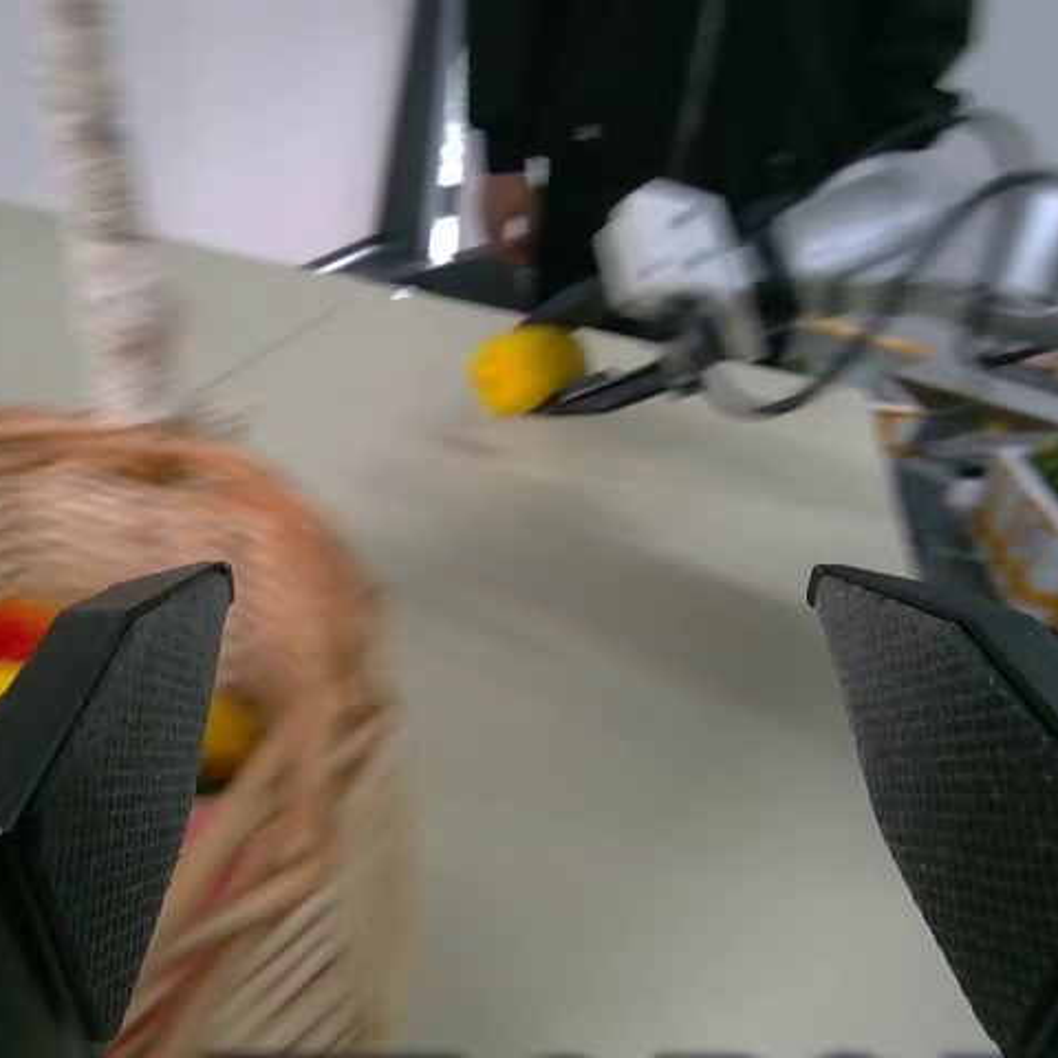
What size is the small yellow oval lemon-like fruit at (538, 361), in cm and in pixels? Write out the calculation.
Physical size ≈ 5.9 cm
Edges: (475, 393), (577, 342)
Apparent size = √((577 - 475)² + (393 - 342)²) = 114 px
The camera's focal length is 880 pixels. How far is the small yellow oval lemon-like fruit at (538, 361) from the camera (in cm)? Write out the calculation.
Distance = focal length · physical size / apparent size = 880 · 5.9 / 114 = 45.5 cm
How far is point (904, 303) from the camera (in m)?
0.35
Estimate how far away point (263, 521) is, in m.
0.20
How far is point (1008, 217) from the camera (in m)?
0.33
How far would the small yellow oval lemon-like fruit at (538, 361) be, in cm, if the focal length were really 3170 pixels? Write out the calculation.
Distance = focal length · physical size / apparent size = 3170 · 5.9 / 114 = 164.1 cm
